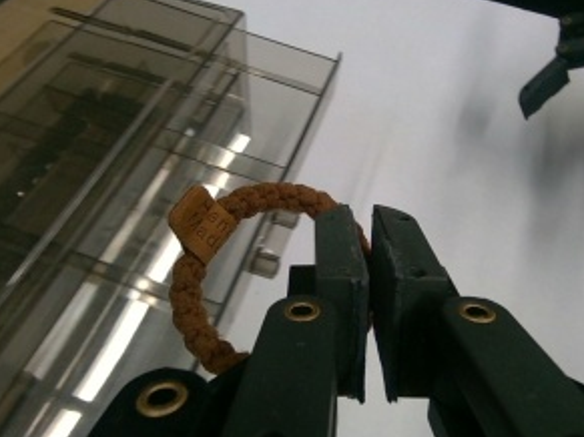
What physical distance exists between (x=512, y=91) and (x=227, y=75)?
0.857 ft

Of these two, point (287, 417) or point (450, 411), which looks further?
point (450, 411)

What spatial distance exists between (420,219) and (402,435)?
5.45 inches

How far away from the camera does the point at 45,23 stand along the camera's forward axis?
283 millimetres

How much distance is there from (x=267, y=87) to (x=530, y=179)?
211 millimetres

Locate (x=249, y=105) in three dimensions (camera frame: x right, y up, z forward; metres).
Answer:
(-0.027, 0.073, 0.282)

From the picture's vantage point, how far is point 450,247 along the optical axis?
0.944 feet

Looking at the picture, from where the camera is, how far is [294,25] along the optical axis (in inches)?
15.85

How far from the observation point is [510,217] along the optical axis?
30.2 centimetres

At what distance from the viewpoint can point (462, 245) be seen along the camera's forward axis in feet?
0.947

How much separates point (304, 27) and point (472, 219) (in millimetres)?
237

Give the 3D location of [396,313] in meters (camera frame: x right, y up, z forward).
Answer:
(0.019, -0.017, 0.078)

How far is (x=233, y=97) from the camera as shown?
0.265 meters

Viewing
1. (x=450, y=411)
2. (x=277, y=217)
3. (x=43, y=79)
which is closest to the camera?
(x=450, y=411)

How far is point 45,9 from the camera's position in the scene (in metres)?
0.279

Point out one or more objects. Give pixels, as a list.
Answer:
- brown braided bracelet (229, 265)

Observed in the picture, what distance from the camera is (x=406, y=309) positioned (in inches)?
3.05
